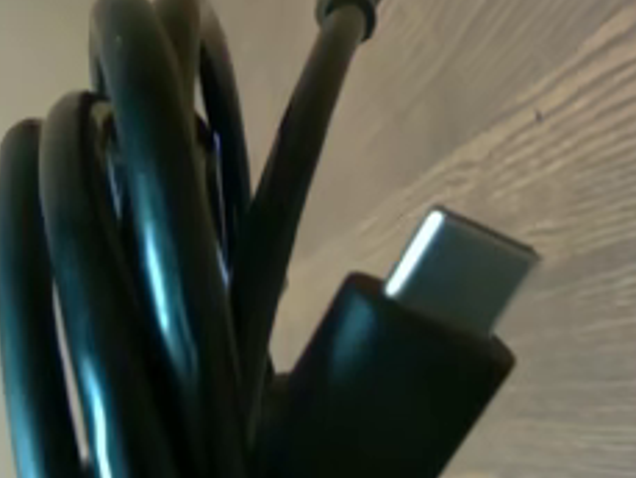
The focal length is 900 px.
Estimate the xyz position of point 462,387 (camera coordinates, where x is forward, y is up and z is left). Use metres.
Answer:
(0.088, -0.014, -0.013)

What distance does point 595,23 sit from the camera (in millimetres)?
340

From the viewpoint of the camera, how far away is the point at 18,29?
3.038ft

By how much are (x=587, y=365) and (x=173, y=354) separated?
0.335 m

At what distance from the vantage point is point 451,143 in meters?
0.461

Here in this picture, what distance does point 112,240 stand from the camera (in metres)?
0.070

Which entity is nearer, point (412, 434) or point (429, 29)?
point (412, 434)

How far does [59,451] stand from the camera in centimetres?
6.5

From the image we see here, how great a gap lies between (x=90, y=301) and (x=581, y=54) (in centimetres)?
31.2

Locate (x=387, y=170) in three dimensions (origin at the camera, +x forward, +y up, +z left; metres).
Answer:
(0.545, 0.040, -0.039)

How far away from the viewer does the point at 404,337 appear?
3.41 inches

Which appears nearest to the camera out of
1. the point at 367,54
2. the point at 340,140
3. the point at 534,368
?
the point at 534,368

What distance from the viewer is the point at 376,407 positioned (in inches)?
3.37

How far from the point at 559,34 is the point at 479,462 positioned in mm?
232

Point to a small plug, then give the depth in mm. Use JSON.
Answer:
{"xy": [426, 340], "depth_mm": 87}

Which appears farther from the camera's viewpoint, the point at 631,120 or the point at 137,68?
the point at 631,120

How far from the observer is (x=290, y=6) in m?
0.673
